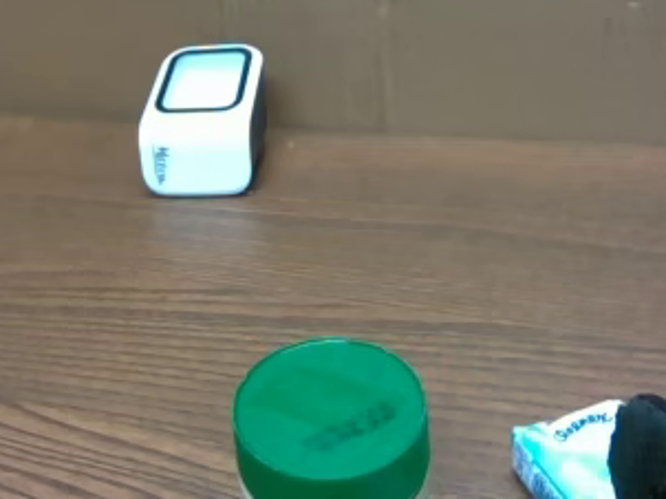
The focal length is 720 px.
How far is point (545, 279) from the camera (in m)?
0.423
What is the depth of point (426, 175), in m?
0.561
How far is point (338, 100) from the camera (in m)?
0.656
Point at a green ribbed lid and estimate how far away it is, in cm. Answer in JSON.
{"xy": [331, 402], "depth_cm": 23.9}
